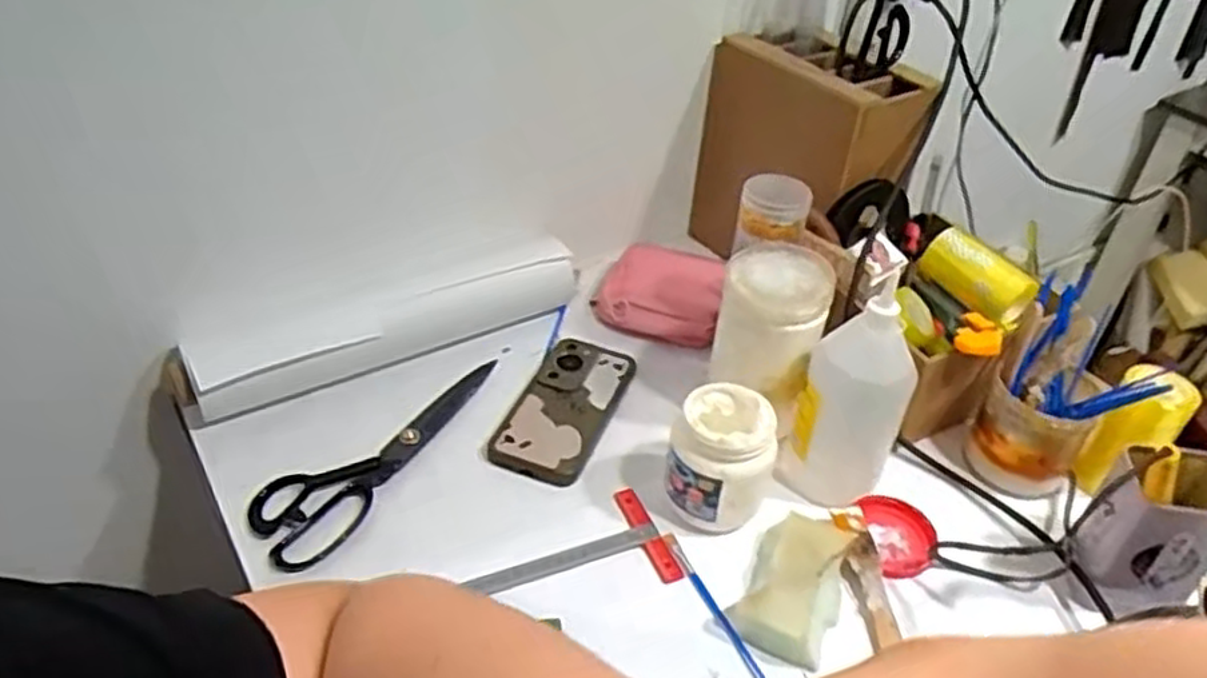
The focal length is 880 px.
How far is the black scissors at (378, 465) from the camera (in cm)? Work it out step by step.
Opposite edges: (247, 512), (498, 362)
True span parallel to the image plane ≈ 23.7 cm
Span in the image = √((498 − 247)² + (512 − 362)²) = 292 px
Distance = focal length × true span ÷ span in the image = 880 × 23.7 ÷ 292 = 71.4 cm
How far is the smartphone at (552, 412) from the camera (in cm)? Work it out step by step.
Opposite edges: (597, 345), (524, 475)
True span parallel to the image plane ≈ 13.1 cm
Span in the image = √((597 − 524)² + (475 − 345)²) = 149 px
Distance = focal length × true span ÷ span in the image = 880 × 13.1 ÷ 149 = 77.4 cm
